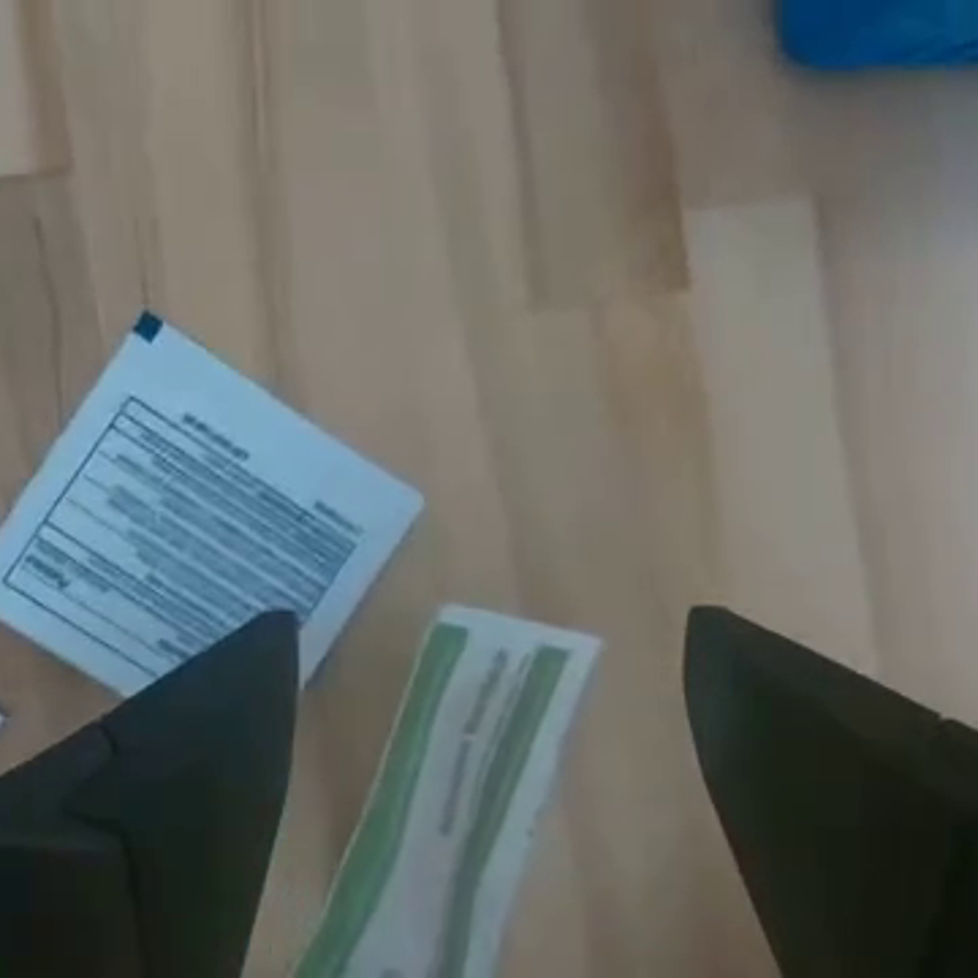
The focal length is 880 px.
How far away is the white printed square packet from the hand's fingertips? Answer in centimeters. Number only.
Answer: 4.9
In the wrist image, what vertical offset does the pale green strip have from the end effector's pointing axis? Answer in centimeters.
Answer: down: 3.5
Looking at this photo, what's the depth of the pale green strip? Answer in centimeters. Number only.
Answer: 13.7
